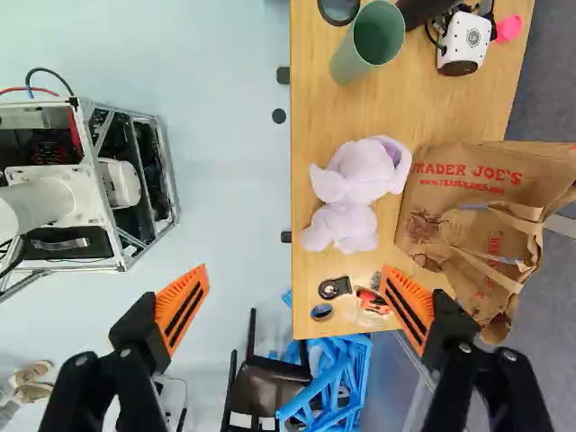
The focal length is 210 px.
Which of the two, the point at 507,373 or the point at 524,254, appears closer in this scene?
the point at 507,373

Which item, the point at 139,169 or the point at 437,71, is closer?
the point at 437,71

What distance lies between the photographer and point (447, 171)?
1.545 feet

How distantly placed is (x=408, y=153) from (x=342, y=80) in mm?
202

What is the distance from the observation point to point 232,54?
0.950 meters

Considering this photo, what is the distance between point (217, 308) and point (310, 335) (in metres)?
0.917

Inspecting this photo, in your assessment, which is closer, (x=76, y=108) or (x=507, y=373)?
(x=507, y=373)

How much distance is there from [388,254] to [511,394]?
637mm

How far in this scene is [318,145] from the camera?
1.674ft

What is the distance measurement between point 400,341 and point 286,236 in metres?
0.838

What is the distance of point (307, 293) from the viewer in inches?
26.36

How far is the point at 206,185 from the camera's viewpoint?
114.1cm

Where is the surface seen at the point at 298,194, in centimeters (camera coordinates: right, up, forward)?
(0.4, 7.5, 55.0)

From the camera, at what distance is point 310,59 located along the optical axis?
446 millimetres

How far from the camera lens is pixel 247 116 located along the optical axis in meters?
1.047

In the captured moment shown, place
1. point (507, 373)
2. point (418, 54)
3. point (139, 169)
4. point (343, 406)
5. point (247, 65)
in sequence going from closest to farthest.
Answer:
point (507, 373) < point (418, 54) < point (139, 169) < point (247, 65) < point (343, 406)

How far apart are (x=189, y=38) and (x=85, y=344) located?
1.910 meters

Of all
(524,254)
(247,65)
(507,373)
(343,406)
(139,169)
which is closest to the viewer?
(507,373)

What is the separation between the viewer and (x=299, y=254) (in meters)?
0.621

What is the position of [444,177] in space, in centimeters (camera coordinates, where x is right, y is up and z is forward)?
(33.1, 10.5, 48.1)

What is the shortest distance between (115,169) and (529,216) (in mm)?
1033

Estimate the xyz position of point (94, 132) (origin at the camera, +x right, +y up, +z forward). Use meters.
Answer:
(-0.595, 0.269, 0.621)

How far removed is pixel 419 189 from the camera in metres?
0.527
